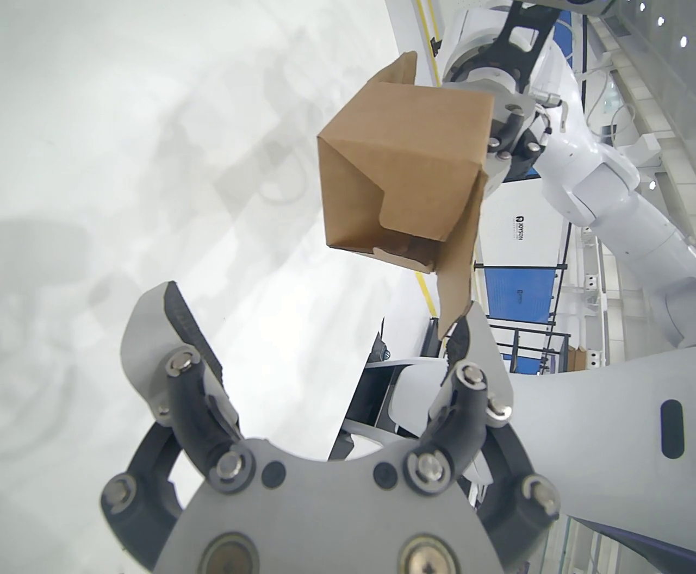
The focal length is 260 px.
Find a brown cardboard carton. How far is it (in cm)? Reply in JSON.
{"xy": [402, 156], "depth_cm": 11.5}
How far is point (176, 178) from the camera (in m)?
0.194
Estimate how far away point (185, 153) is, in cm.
19.8
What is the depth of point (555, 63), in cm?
23.7
